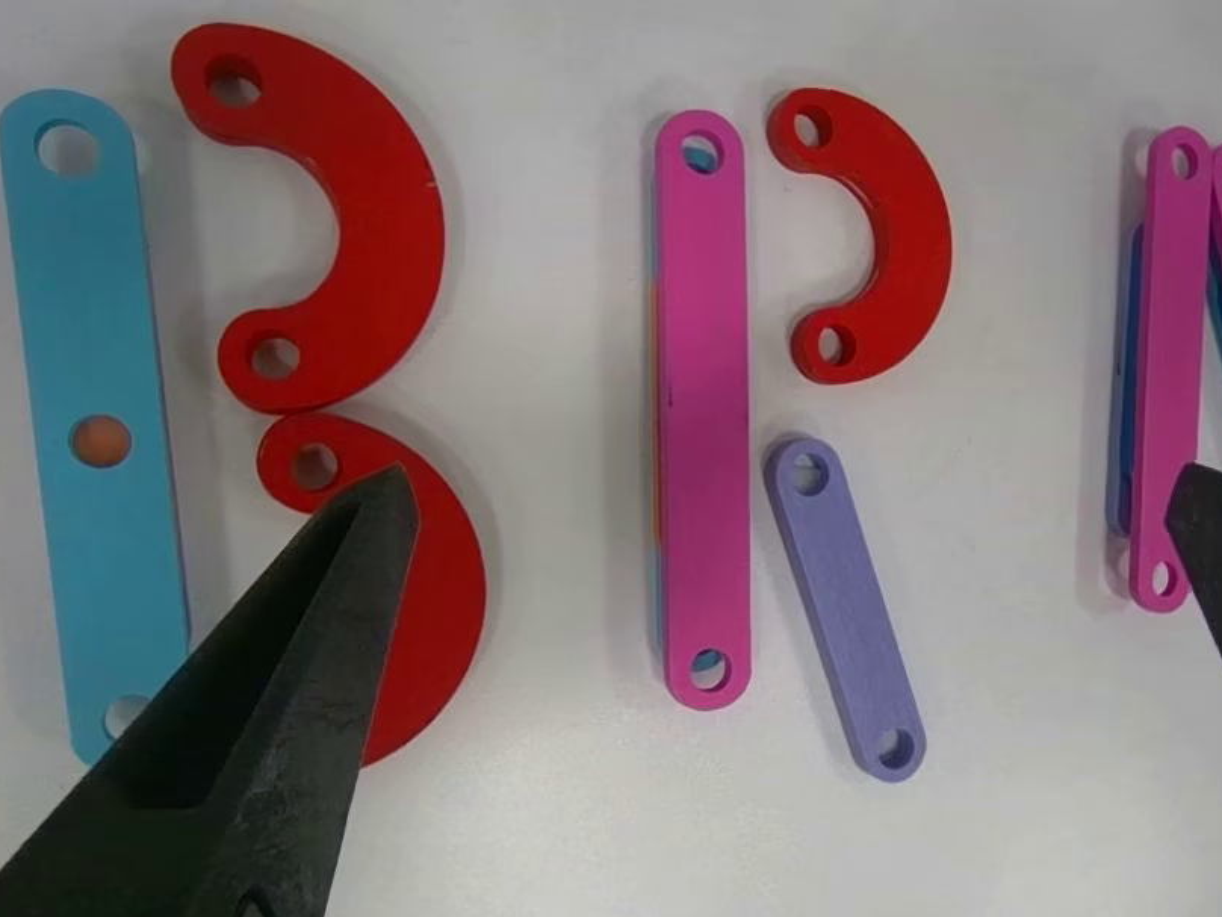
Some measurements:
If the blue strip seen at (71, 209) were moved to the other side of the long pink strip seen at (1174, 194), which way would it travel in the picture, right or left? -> right
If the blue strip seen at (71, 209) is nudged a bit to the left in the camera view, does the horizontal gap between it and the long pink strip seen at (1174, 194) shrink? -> no
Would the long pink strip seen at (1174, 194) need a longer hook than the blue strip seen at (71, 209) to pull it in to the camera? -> yes
